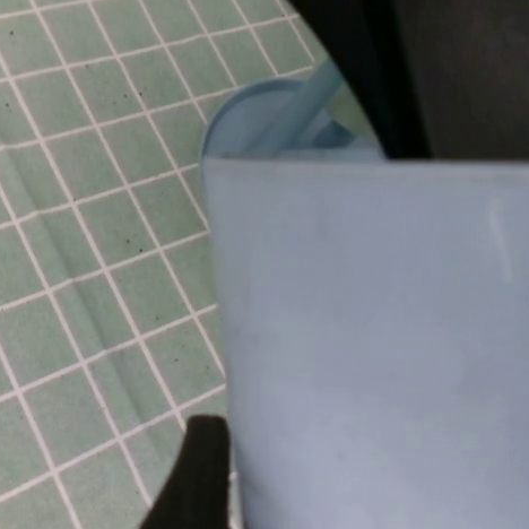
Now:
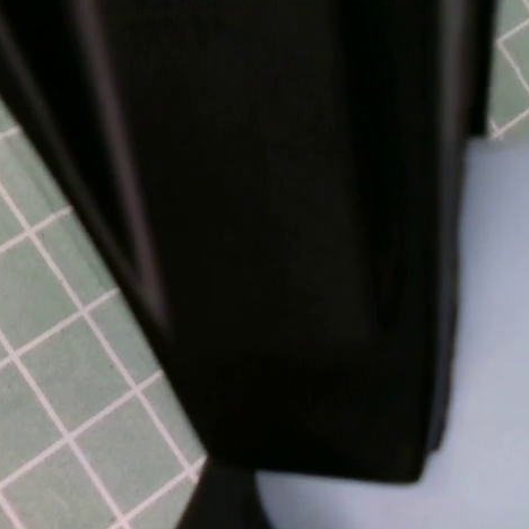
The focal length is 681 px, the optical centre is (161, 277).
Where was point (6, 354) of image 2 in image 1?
[47, 469]
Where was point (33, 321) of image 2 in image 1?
[74, 442]
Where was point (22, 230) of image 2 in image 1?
[75, 360]
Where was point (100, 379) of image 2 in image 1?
[125, 504]
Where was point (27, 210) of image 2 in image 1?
[82, 345]
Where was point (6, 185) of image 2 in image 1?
[68, 322]
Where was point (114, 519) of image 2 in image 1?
out of view
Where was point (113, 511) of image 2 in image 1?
out of view
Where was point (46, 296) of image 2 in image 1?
[89, 421]
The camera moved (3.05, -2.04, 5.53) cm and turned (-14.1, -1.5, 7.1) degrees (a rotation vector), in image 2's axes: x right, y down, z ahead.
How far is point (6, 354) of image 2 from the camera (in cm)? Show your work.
In image 1: (47, 469)
Lens distortion: small
Corrected for the turn = (47, 469) rotated by (14.1, 1.5, -7.1) degrees = (83, 307)
Disparity in x = 83 - 6 = 77 px
Pixels from centre = 83 - 161 = -78 px
Depth = (focal length × move right - pixels from centre × move ahead) / disparity = (681 × 3.05 - (-78) × 5.53) / 77 = (2077.05 - (-431.34)) / 77 = 2508.39 / 77 = 32.6 cm
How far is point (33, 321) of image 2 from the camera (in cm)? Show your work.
In image 1: (74, 442)
Lens distortion: small
Corrected for the turn = (74, 442) rotated by (14.1, 1.5, -7.1) degrees = (105, 280)
Disparity in x = 105 - 33 = 72 px
Pixels from centre = 105 - 161 = -56 px
Depth = (focal length × move right - pixels from centre × move ahead) / disparity = (681 × 3.05 - (-56) × 5.53) / 72 = (2077.05 - (-309.68)) / 72 = 2386.73 / 72 = 33.1 cm
